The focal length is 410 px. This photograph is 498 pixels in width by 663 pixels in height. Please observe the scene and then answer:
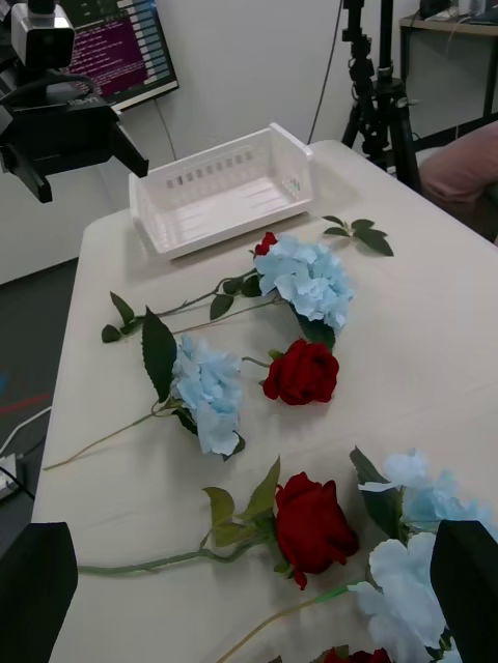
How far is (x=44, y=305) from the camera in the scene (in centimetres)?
236.1

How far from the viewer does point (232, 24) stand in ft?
6.538

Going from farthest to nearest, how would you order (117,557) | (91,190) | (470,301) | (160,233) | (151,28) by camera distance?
(91,190) > (151,28) > (160,233) > (470,301) > (117,557)

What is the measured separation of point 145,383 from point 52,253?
2.257 meters

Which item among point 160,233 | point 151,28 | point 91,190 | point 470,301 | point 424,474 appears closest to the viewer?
point 424,474

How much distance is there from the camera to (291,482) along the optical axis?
38.8cm

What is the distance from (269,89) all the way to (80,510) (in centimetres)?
235.0

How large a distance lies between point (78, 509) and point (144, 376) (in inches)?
7.97

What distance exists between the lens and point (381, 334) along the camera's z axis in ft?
1.821

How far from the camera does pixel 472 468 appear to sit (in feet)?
1.305

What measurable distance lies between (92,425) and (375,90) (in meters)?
1.079

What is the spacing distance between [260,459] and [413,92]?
261.3cm

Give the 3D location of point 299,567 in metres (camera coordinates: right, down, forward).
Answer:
(0.047, 0.198, 0.341)

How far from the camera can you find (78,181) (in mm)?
2294

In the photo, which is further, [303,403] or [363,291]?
[363,291]

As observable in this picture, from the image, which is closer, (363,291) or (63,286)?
(363,291)

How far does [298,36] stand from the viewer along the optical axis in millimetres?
2091

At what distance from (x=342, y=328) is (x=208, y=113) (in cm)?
204.7

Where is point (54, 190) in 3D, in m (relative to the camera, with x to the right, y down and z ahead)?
(-1.069, -0.809, 2.289)

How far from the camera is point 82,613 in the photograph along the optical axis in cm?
39.2

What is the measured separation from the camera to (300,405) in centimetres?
50.4

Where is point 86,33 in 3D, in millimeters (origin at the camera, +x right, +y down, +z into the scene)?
(-705, -1347, 1810)
